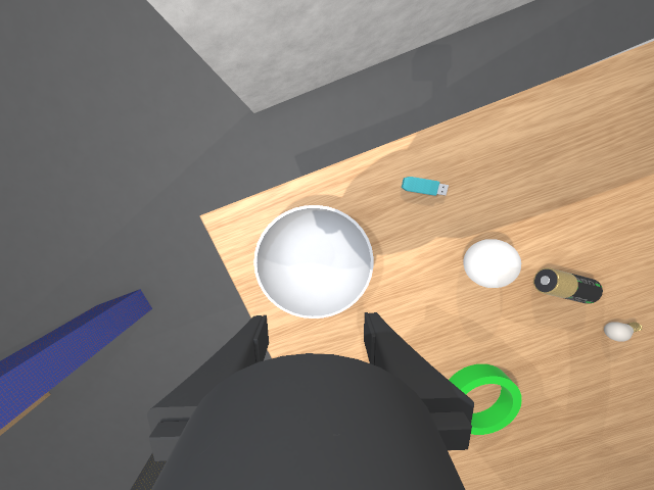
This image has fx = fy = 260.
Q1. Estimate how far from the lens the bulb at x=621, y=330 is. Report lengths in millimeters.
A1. roughly 340 millimeters

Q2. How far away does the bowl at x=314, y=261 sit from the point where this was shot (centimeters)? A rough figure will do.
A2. roughly 32 centimeters

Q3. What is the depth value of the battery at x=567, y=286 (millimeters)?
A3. roughly 307 millimeters

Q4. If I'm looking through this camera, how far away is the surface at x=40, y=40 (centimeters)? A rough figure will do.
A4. roughly 102 centimeters

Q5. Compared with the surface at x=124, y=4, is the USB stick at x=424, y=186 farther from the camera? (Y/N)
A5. N

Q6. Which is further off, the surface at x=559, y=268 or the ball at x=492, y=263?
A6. the surface at x=559, y=268

